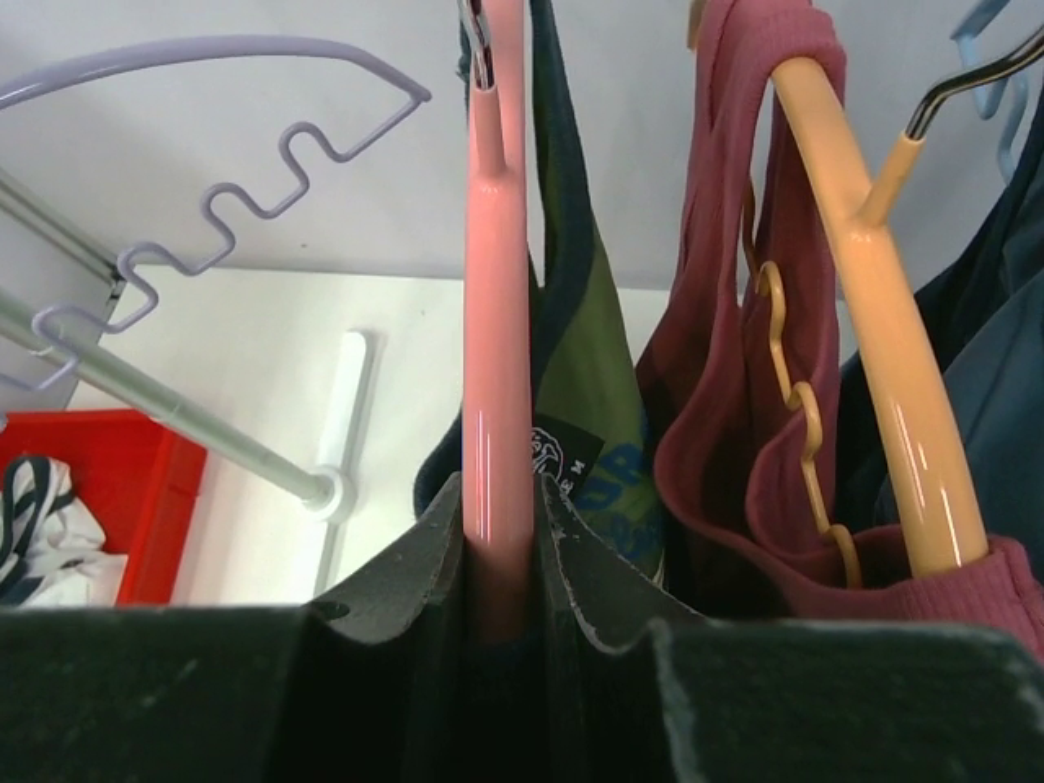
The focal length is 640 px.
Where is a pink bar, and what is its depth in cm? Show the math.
Position in the image: (498, 408)
Opposite edges: (465, 321), (527, 321)
Apparent span = 527 - 465 = 62 px
Real span ≈ 1.1 cm
Distance from the camera = focal length · real span / apparent span = 640 · 1.1 / 62 = 11.4 cm
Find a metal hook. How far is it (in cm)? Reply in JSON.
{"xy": [477, 28], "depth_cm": 12.7}
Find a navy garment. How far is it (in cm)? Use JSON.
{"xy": [995, 420], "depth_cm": 20.5}
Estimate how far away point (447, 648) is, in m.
0.070
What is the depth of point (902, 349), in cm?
11.2
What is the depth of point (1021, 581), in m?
0.100
